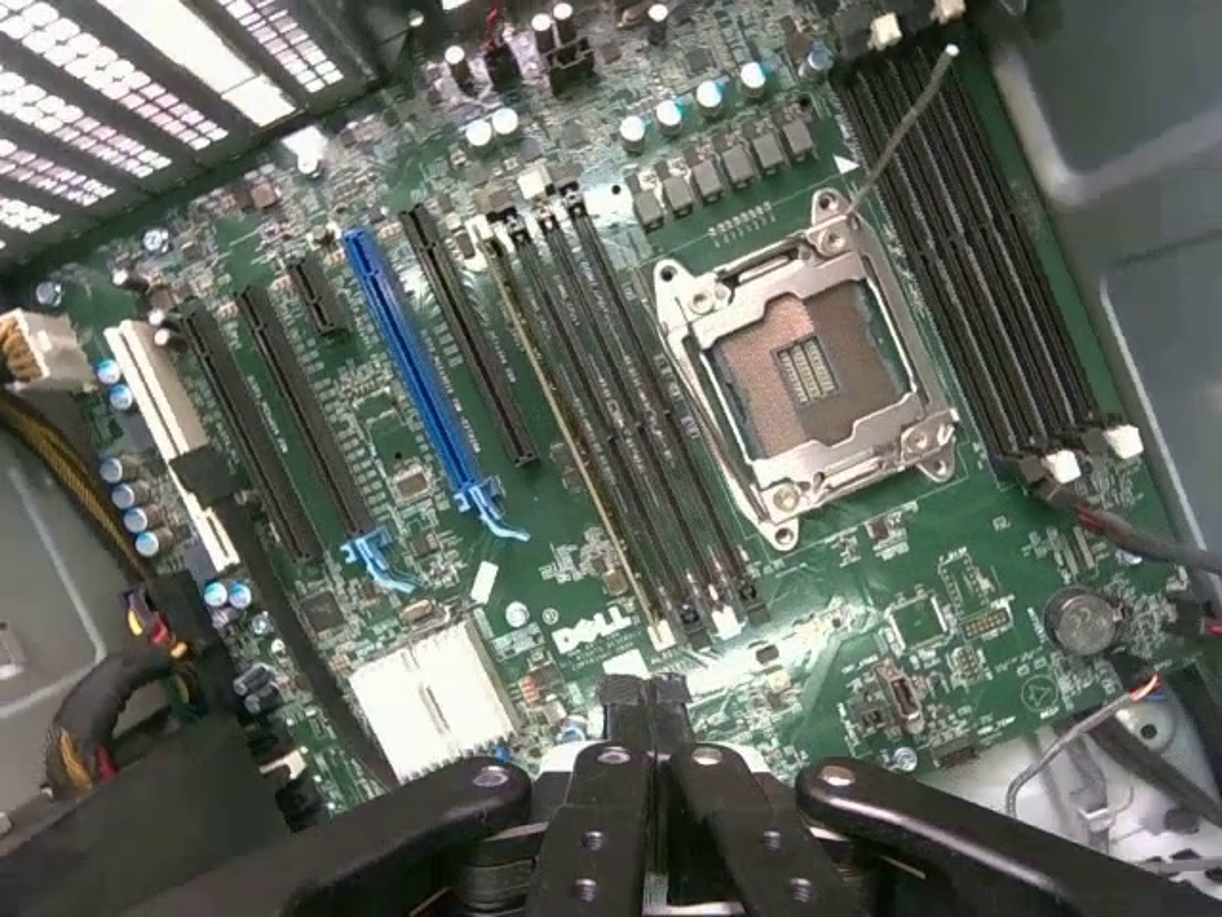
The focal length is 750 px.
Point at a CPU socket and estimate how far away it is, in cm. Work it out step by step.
Pixel: (799, 358)
Opposite edges: (754, 254), (858, 488)
Size in the image = √((858 - 754)² + (488 - 254)²) = 256 px
Physical size ≈ 8.3 cm
Distance = focal length × physical size / size in the image = 750 × 8.3 / 256 = 24.3 cm
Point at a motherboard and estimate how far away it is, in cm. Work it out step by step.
Pixel: (583, 373)
Opposite edges: (201, 595), (1058, 251)
Size in the image = √((1058 - 201)² + (595 - 251)²) = 923 px
Physical size ≈ 30.6 cm
Distance = focal length × physical size / size in the image = 750 × 30.6 / 923 = 24.9 cm
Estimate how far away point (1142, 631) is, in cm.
25.0
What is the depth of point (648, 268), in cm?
24.6
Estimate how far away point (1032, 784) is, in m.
0.272
